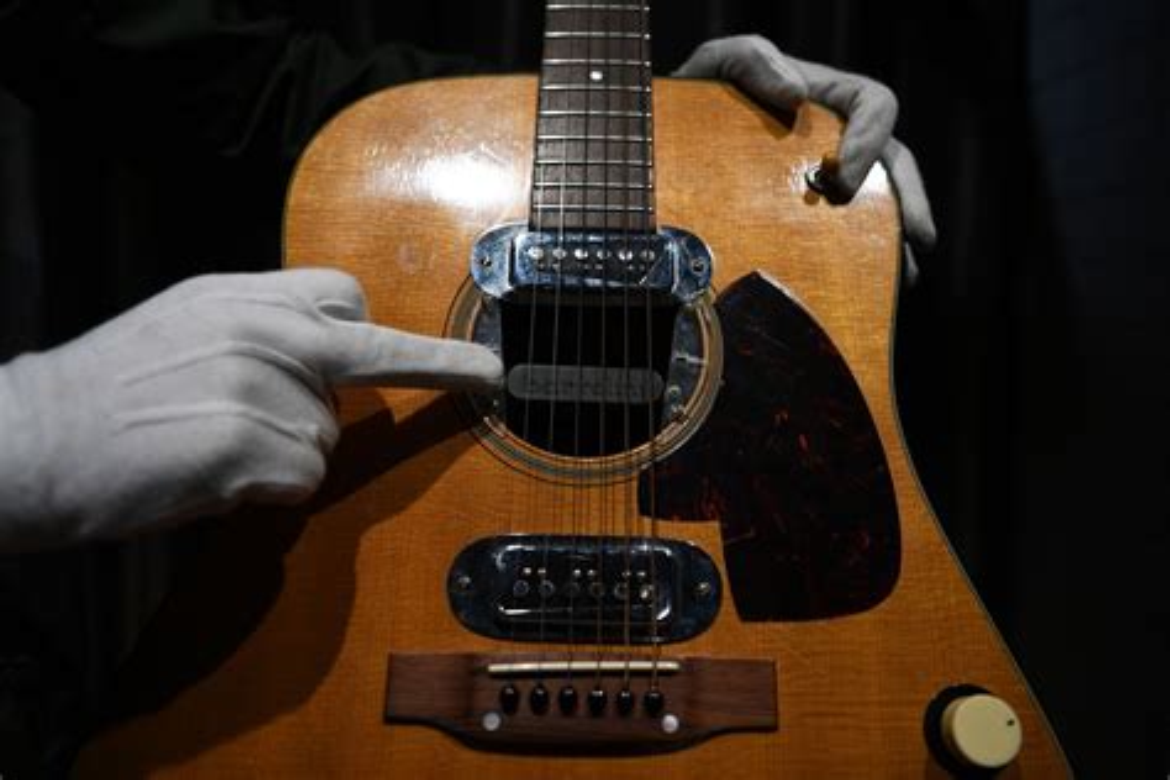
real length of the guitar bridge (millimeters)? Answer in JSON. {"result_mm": 147}
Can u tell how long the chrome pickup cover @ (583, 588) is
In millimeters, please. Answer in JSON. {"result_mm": 106}
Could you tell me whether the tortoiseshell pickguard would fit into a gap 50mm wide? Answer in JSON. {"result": false}
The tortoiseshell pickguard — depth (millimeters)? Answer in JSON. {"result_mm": 455}
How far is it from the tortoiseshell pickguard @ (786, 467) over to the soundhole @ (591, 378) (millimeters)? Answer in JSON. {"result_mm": 92}
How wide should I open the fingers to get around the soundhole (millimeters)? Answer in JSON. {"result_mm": 111}
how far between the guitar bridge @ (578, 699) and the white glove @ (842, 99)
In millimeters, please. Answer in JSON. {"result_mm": 321}
